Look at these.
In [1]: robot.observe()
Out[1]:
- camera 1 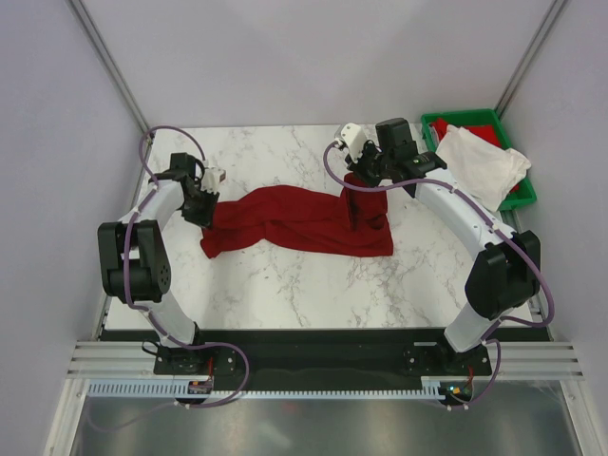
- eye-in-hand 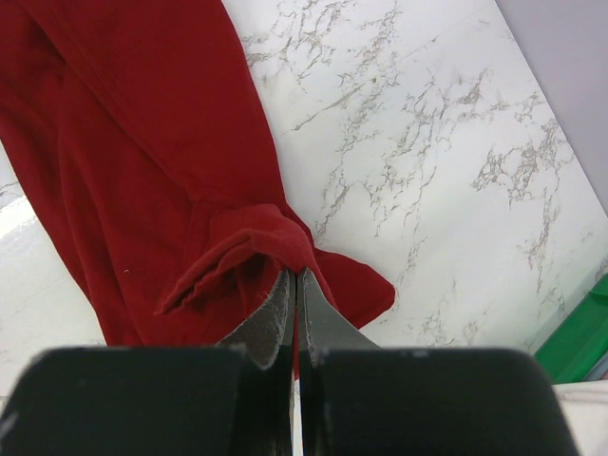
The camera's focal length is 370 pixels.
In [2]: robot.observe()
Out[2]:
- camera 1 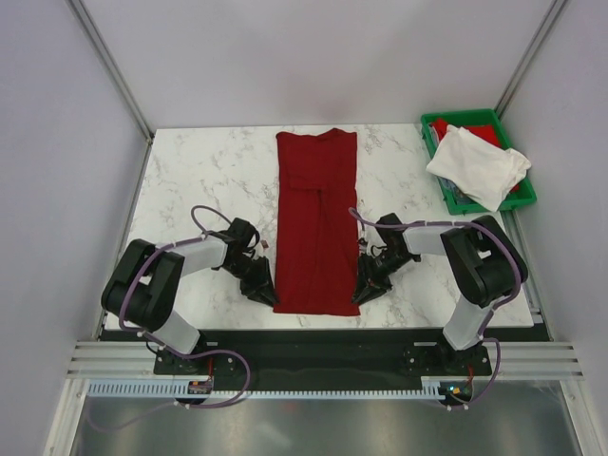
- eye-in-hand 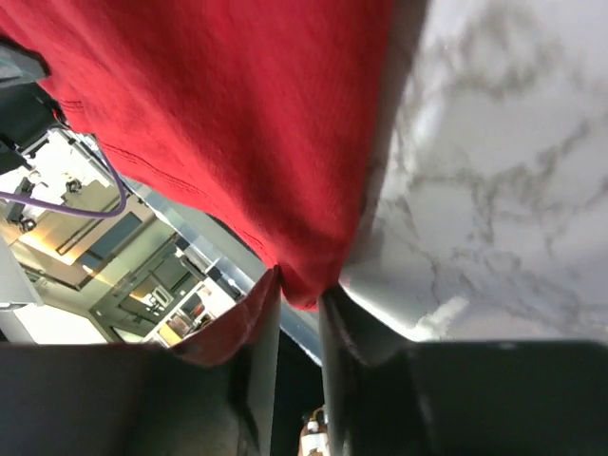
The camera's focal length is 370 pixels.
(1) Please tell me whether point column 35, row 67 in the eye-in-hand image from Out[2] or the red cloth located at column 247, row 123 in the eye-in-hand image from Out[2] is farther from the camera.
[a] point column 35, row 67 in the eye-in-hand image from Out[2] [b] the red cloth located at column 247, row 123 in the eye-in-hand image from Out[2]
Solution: a
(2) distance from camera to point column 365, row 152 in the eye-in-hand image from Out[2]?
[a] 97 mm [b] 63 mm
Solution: b
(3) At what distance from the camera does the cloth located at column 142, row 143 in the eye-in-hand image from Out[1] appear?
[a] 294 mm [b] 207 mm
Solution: a
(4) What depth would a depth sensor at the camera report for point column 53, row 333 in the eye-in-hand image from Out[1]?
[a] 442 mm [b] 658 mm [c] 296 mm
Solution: c
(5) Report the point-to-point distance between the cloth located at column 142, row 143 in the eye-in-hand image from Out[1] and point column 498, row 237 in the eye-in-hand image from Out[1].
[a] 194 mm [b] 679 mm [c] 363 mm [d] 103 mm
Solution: c
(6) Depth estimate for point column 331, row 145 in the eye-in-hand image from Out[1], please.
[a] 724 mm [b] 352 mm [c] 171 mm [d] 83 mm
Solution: b
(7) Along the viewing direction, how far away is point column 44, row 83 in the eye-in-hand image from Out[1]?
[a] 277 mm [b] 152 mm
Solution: a
